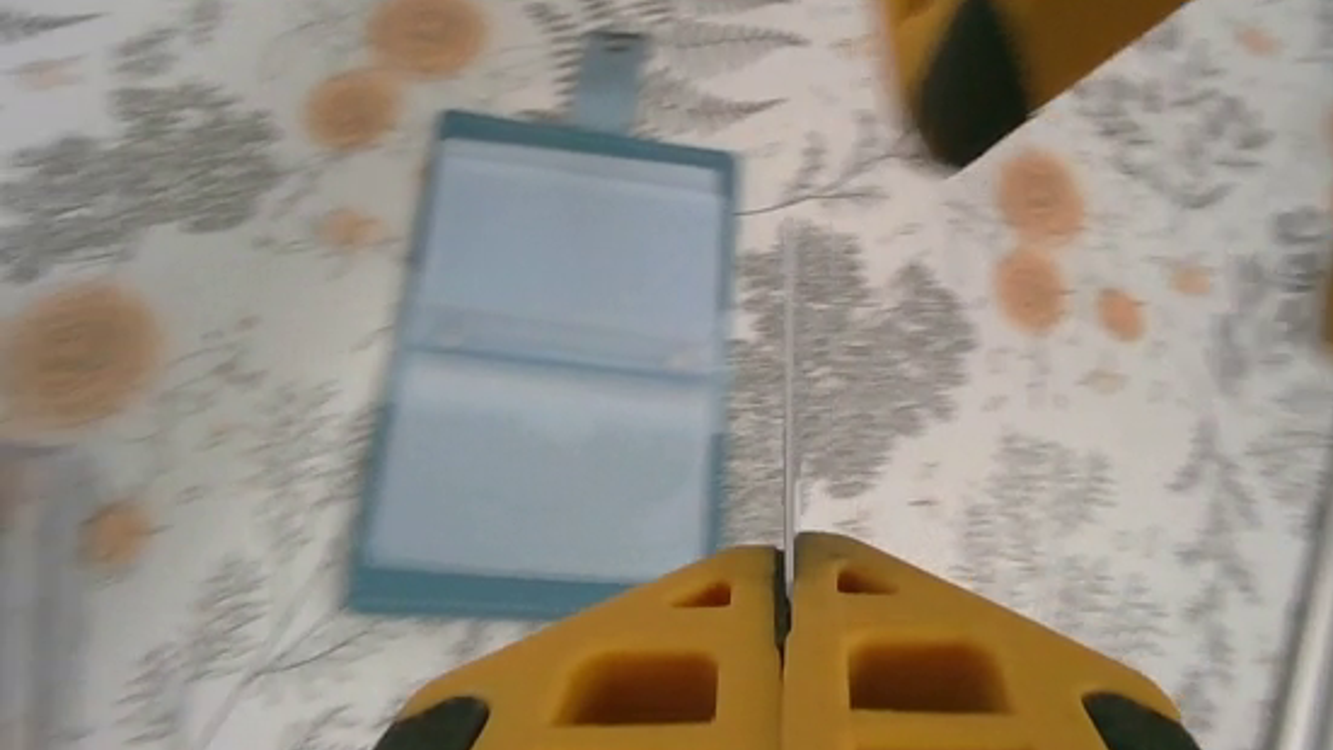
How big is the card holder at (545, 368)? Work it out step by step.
True size: about 15.8 cm
Edges: (529, 617), (555, 122)
Size in the image = sqrt((555 - 529)^2 + (617 - 122)^2) = 496 px
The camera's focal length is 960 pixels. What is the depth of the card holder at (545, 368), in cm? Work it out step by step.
Distance from the camera = focal length * true size / size in the image = 960 * 15.8 / 496 = 30.6 cm
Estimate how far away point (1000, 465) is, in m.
0.328
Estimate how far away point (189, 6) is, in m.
0.316
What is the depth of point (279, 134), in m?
0.307
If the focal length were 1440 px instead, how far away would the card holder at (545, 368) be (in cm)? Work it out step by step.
Distance from the camera = focal length * true size / size in the image = 1440 * 15.8 / 496 = 45.9 cm
